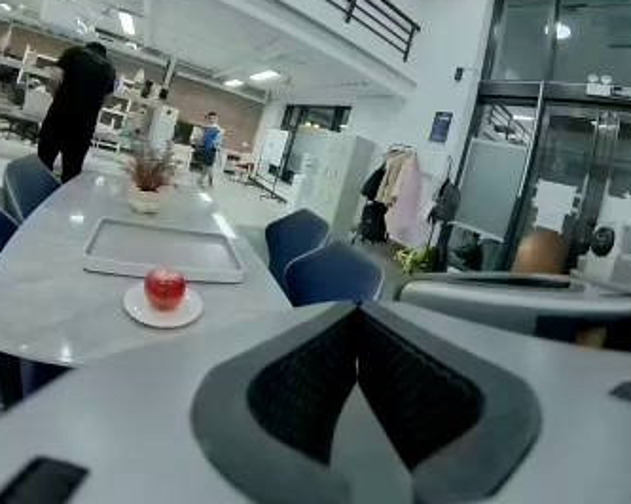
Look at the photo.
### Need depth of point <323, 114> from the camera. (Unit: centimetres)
540.7

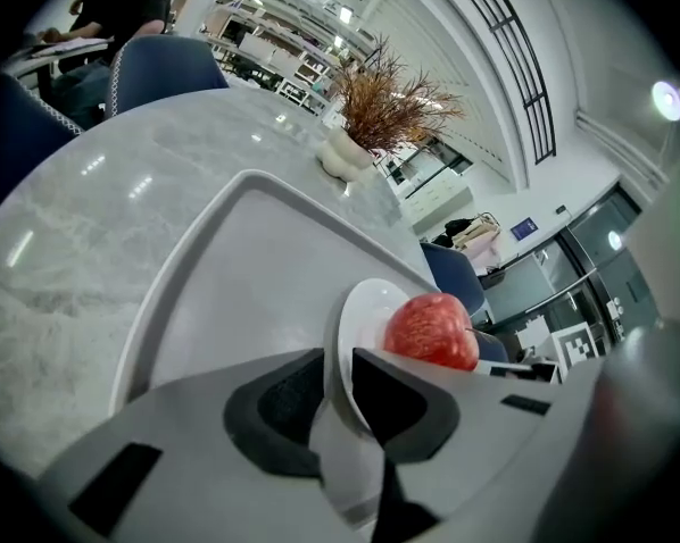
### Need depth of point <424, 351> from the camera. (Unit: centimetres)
11.9

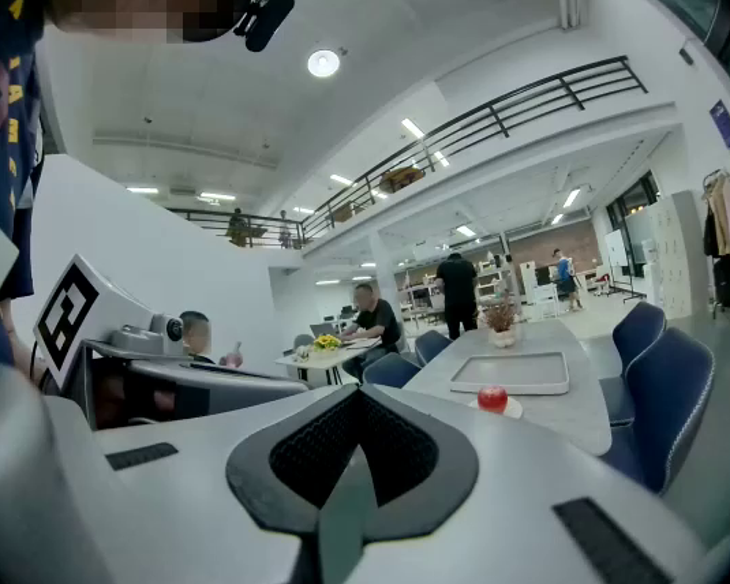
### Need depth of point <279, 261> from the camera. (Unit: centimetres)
471.3

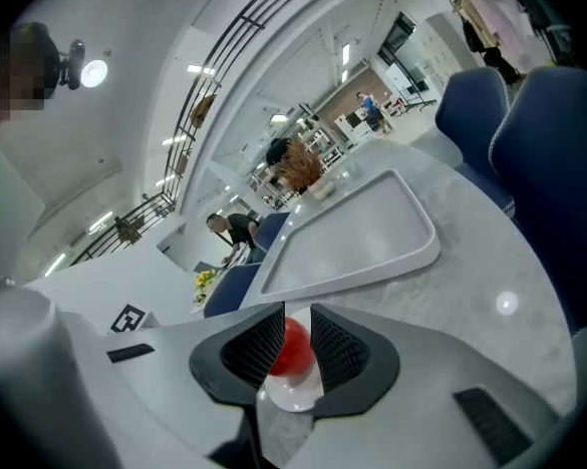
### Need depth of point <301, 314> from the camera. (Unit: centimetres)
23.6

